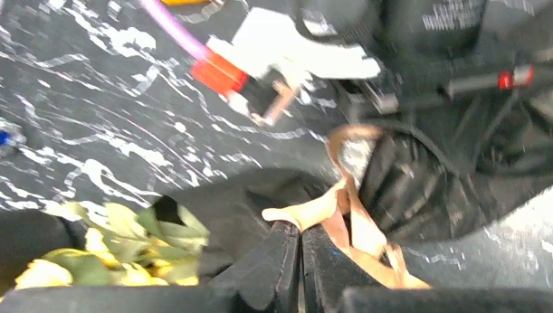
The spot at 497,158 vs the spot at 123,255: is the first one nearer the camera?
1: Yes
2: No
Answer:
1: Yes
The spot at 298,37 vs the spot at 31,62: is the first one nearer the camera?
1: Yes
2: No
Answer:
1: Yes
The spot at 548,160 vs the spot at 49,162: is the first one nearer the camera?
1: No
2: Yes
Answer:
2: Yes
